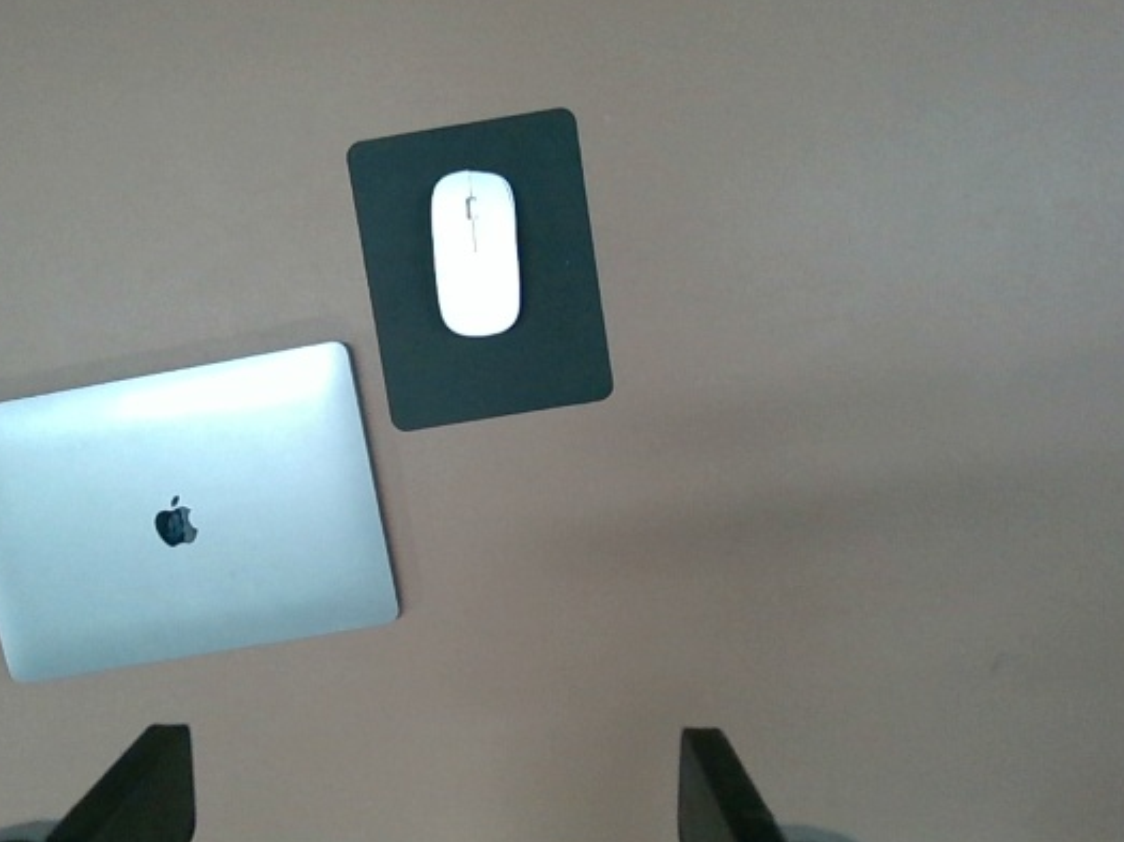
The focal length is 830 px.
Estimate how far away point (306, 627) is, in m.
0.62
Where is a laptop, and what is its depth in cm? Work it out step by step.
Pixel: (174, 513)
Edges: (146, 378), (196, 653)
Apparent span = sqrt((196 - 146)^2 + (653 - 378)^2) = 280 px
Physical span ≈ 20.9 cm
Distance = focal length * physical span / apparent span = 830 * 20.9 / 280 = 62.0 cm
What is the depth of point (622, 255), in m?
0.59
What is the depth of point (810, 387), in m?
0.61
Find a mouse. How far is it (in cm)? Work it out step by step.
Pixel: (473, 201)
Edges: (469, 171), (482, 337)
Apparent span = sqrt((482 - 469)^2 + (337 - 171)^2) = 167 px
Physical span ≈ 11.2 cm
Distance = focal length * physical span / apparent span = 830 * 11.2 / 167 = 55.7 cm
